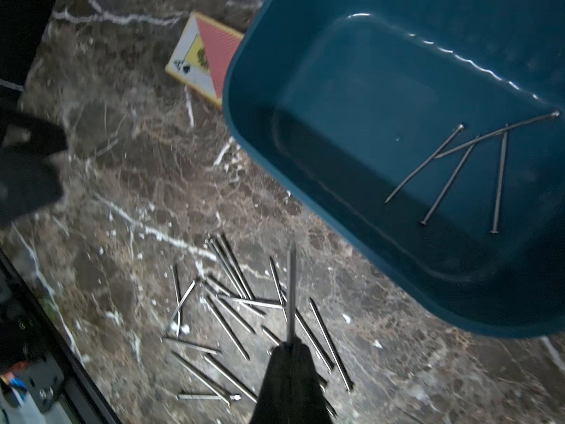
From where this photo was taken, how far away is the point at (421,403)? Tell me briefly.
In camera coordinates, the point at (421,403) has a depth of 17.3 centimetres.

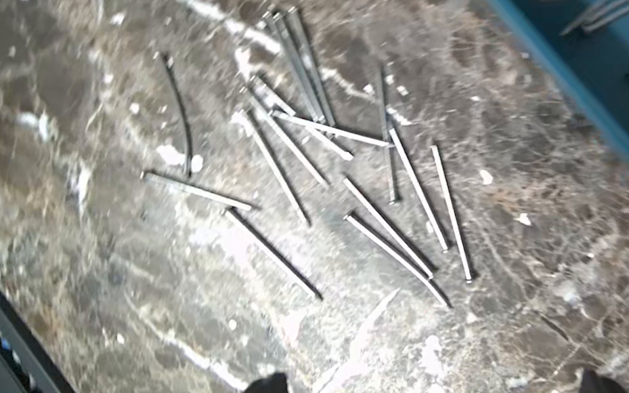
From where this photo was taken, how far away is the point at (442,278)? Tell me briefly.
In camera coordinates, the point at (442,278) has a depth of 24.4 centimetres.

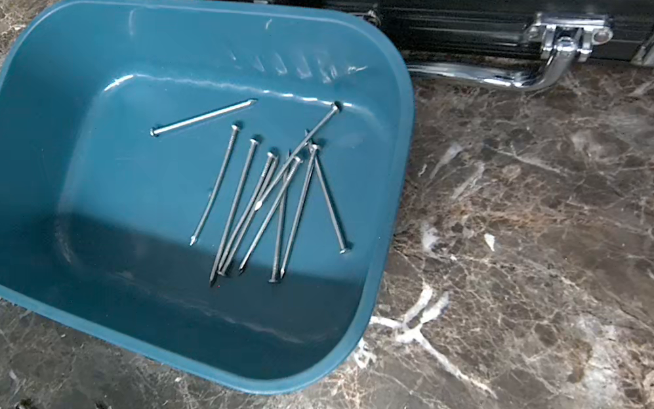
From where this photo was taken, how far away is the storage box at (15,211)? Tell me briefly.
In camera coordinates, the storage box at (15,211) has a depth of 26.6 centimetres.

